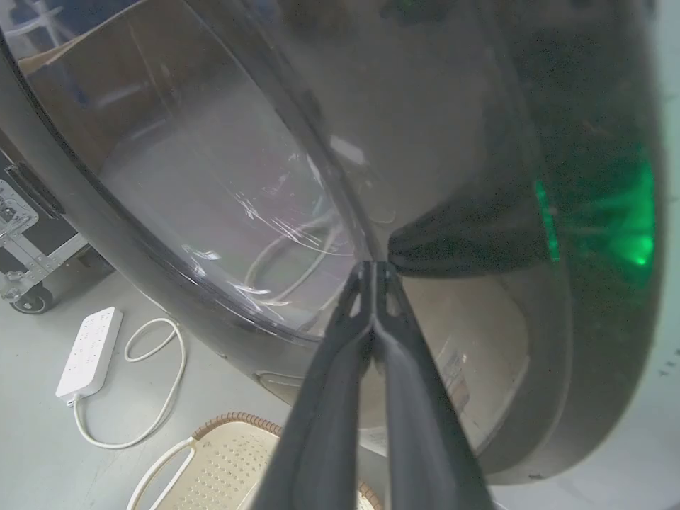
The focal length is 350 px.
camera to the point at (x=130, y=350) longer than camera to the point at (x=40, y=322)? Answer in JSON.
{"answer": false}
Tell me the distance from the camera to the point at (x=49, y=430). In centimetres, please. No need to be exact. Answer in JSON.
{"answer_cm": 72}
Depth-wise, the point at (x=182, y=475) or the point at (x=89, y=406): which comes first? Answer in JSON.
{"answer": "point at (x=182, y=475)"}
